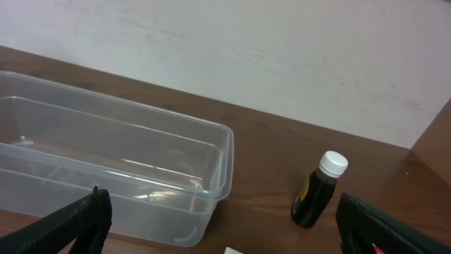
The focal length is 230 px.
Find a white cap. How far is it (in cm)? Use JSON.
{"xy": [334, 161], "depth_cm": 27.8}
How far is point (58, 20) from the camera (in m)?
0.536
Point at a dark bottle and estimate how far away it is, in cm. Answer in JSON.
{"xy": [313, 197], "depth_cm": 29.6}
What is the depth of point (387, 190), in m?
0.454
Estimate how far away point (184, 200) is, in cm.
20.3
